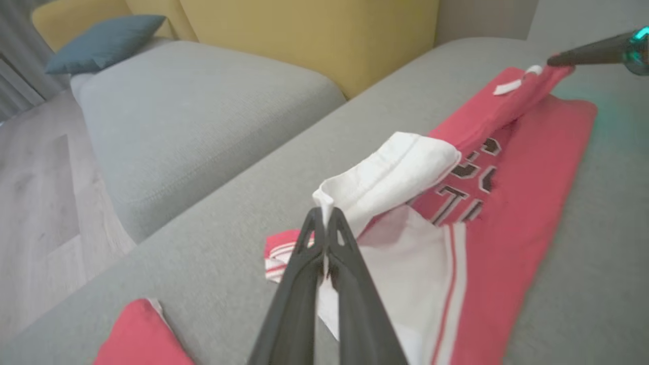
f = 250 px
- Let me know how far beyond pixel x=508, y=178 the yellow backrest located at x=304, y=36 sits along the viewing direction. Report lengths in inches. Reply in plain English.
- Looks like 16.2in.
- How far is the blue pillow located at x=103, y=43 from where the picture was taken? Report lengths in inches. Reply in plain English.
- Roughly 42.9in.
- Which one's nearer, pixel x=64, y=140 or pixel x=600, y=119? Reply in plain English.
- Pixel x=600, y=119, by the look of it.
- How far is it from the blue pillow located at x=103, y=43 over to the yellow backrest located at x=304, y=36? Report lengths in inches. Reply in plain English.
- They're about 43.2in apart.
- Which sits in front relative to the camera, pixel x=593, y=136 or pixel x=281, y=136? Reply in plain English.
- Looks like pixel x=593, y=136.
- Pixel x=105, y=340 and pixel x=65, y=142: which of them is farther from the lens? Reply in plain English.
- Pixel x=65, y=142 is further.
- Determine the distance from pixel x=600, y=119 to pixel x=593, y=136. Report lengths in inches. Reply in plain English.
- I'd say 1.7in.
